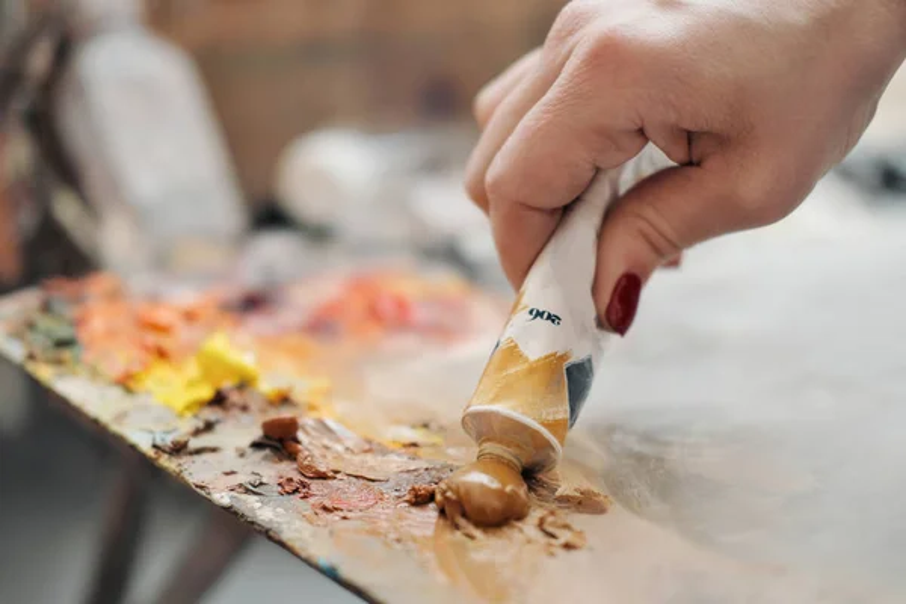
[request] gripper aperture needed for the brown paint blob at (485, 493)?
[reply] around 25 millimeters
[request] Do you know how wide the paint tube at (550, 335) is?
[reply] around 29 millimeters
[request] Please tell me how long the yellow paint at (197, 376) is.
[reply] around 43 millimeters
